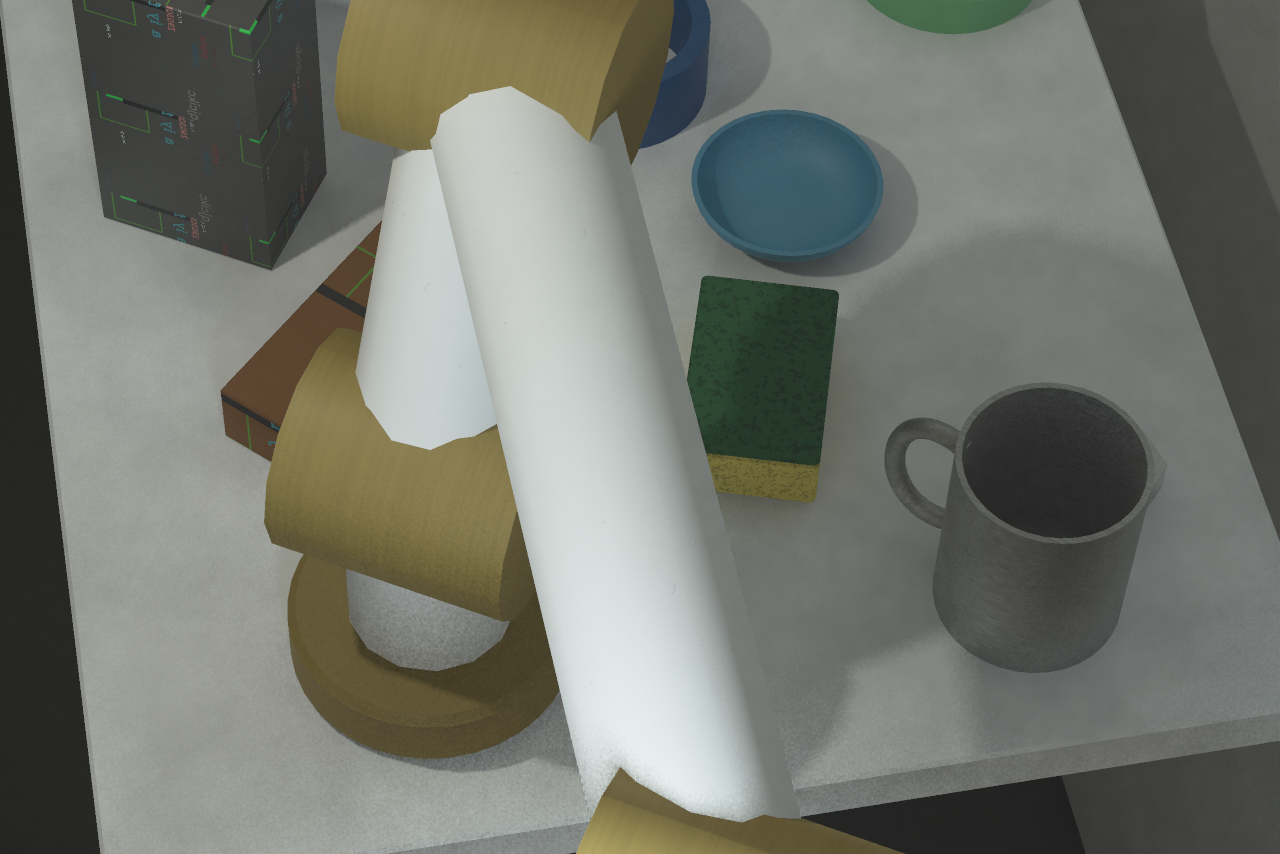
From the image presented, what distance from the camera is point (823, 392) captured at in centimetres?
165.7

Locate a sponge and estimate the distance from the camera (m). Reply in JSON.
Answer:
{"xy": [762, 384], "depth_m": 1.659}

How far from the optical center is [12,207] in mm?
2874

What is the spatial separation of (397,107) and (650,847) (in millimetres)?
333

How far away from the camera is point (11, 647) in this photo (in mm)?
2617

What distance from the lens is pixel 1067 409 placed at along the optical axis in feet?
5.207

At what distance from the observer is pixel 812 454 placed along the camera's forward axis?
1.635 meters

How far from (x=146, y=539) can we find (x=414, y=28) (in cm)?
37.1

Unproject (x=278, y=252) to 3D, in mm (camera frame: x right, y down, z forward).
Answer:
(-182, -88, 1741)

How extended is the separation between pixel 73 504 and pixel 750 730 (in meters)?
0.498

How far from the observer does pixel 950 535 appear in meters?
1.578

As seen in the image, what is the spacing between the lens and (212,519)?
164.8 cm

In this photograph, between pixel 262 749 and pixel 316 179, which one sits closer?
pixel 262 749

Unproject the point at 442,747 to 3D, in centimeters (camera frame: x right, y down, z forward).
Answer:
(-8.9, 14.5, 156.1)

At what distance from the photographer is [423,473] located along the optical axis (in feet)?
4.765

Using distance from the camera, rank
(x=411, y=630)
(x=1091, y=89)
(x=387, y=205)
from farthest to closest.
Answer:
(x=1091, y=89), (x=411, y=630), (x=387, y=205)

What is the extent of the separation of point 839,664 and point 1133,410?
0.213m

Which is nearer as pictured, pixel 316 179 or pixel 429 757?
pixel 429 757

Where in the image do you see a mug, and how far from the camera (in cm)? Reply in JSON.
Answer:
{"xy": [1040, 488], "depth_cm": 163.9}
